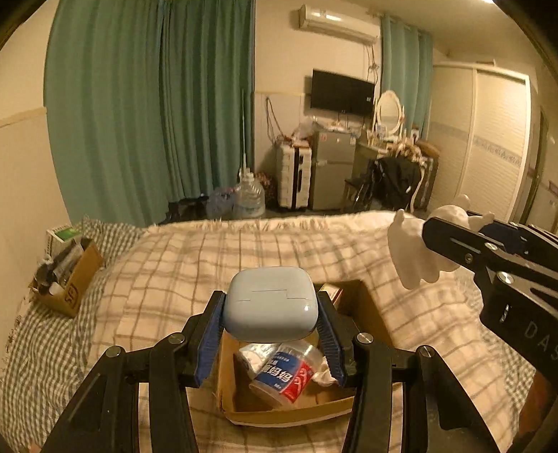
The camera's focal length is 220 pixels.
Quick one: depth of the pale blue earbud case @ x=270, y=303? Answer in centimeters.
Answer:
Somewhere near 9.6 centimeters.
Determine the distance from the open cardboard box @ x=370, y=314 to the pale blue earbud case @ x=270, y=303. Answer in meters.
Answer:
Around 0.267 meters, point to point.
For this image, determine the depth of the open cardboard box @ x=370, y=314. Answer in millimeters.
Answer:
Roughly 297 millimeters.
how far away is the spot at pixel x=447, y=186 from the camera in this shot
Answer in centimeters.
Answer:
Its depth is about 208.7 centimeters.
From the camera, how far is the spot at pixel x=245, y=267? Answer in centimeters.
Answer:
46.9 centimeters.
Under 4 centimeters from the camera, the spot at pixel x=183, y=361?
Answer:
nope
